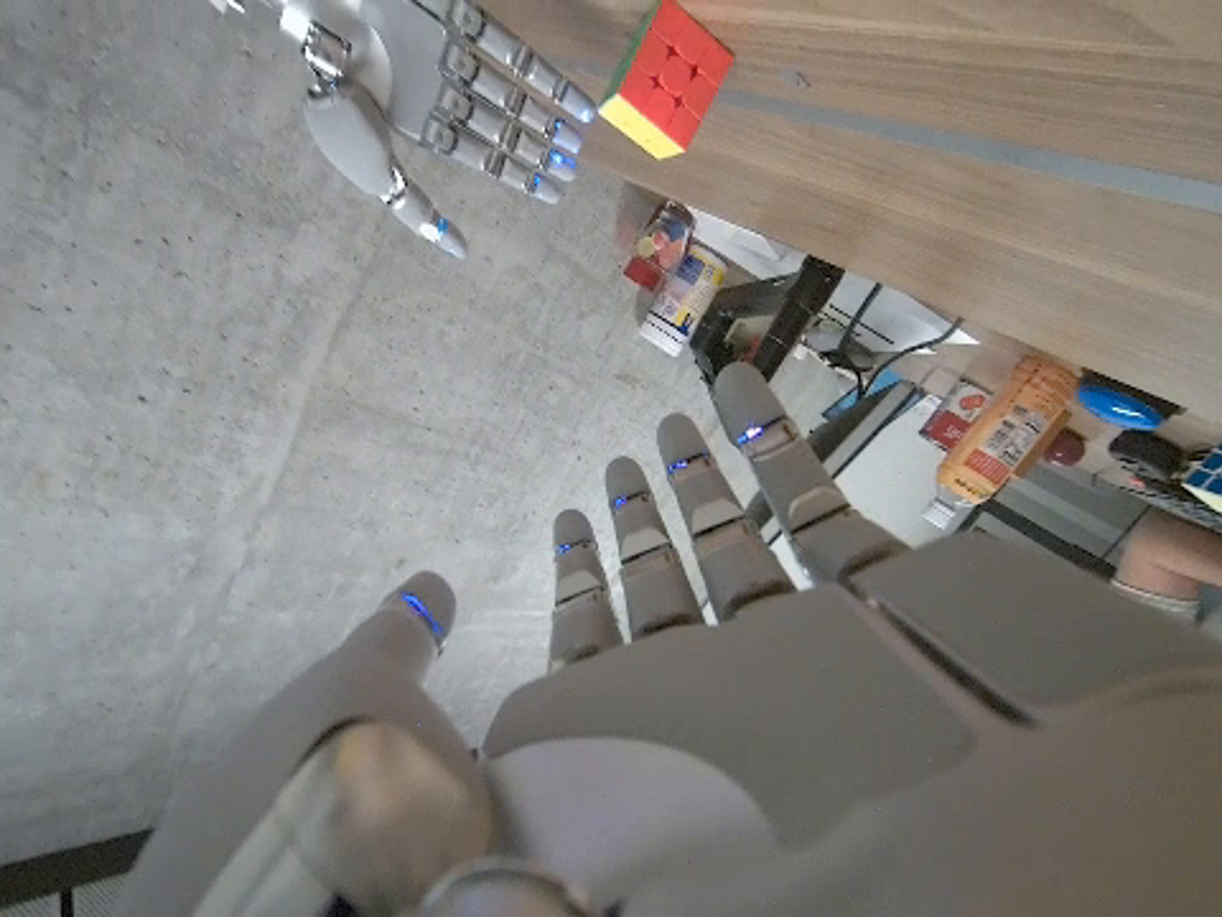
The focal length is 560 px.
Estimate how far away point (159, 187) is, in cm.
67.0
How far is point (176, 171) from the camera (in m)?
0.672
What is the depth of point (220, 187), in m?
0.702
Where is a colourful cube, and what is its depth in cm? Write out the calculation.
Pixel: (665, 75)
Endpoints: (625, 59), (711, 105)
Apparent size = √((711 − 625)² + (105 − 59)²) = 98 px
Real size ≈ 5.8 cm
Distance = focal length × real size ÷ apparent size = 560 × 5.8 ÷ 98 = 33.1 cm
